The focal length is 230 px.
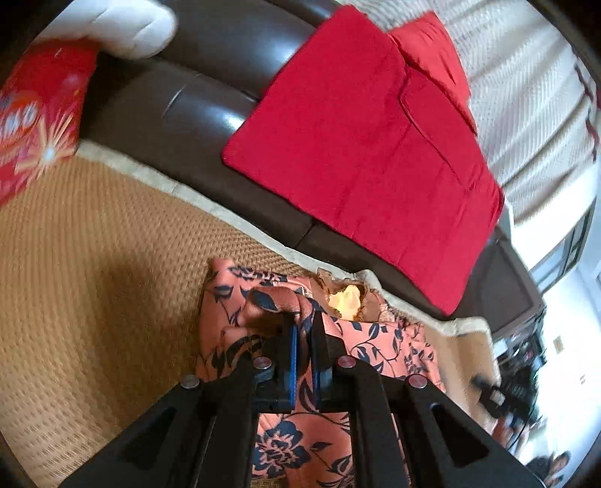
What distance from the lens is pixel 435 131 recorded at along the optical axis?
16.13 inches

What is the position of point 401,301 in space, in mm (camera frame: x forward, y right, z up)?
(601, 290, -128)

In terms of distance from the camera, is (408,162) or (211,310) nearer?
(211,310)

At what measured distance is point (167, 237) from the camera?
24.4cm

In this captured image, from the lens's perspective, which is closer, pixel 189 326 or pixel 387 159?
pixel 189 326

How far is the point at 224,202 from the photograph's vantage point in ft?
1.193

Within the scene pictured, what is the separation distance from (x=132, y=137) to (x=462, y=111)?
75.0 centimetres

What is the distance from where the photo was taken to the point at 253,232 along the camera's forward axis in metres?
0.390

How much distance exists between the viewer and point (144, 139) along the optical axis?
265 mm

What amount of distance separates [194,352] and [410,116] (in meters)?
0.540

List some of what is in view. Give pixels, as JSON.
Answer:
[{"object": "floral garment", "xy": [296, 442]}]

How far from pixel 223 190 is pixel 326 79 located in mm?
268

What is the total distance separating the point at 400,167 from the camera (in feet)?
1.374

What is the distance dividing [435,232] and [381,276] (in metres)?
0.182

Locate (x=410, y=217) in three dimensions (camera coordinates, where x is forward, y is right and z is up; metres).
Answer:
(0.471, 0.251, 0.087)

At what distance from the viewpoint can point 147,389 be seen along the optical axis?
0.447ft

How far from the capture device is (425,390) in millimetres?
64
